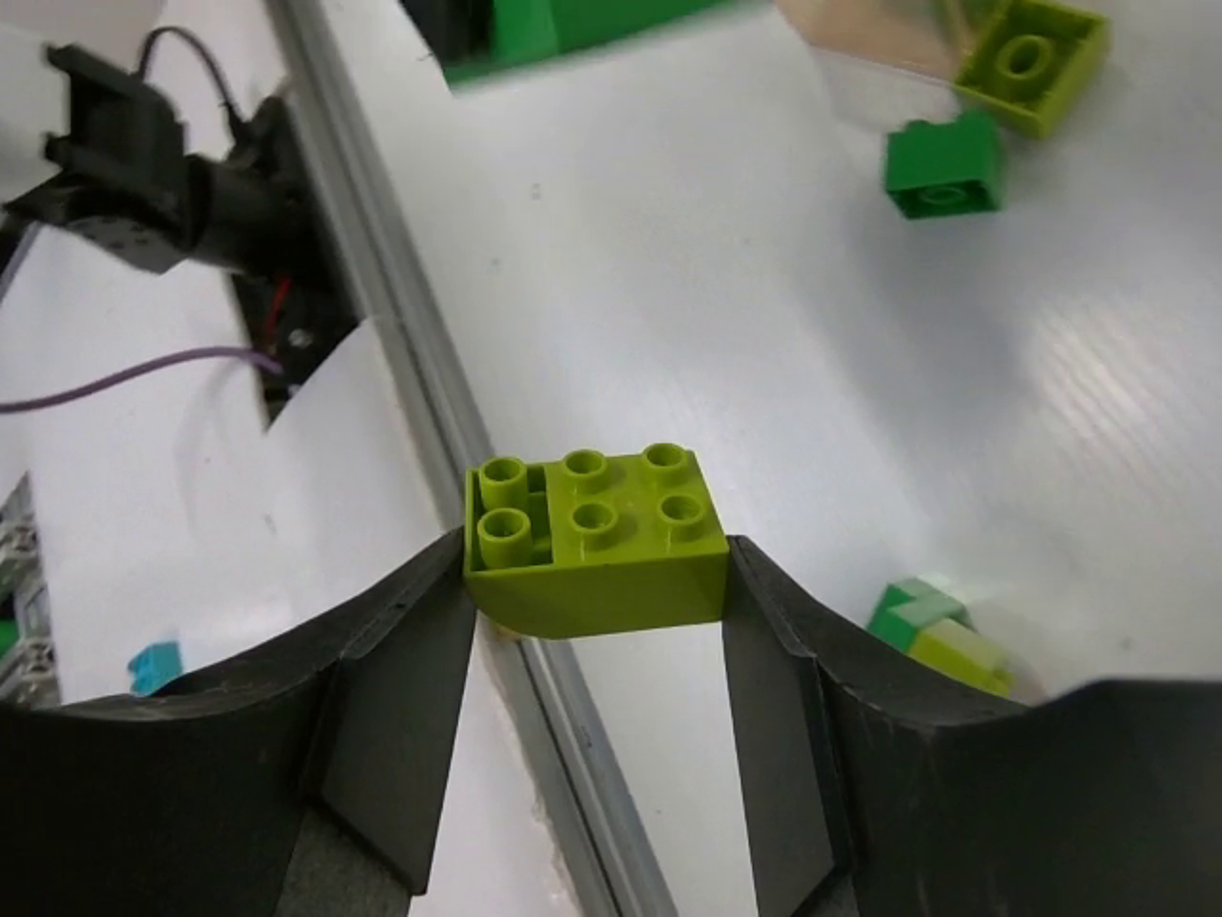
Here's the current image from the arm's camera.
I'm curious how wide the dark green lego located at (944, 170) is. Roughly is fine.
=> Approximately 4 centimeters.
distance from the dark green lego located at (944, 170) to the lime brick located at (587, 545)? Roughly is fine.
=> Straight line: 18 centimeters.
Verify: width of the lime brick located at (587, 545) > 2.1 centimeters? Reply YES or NO.
=> YES.
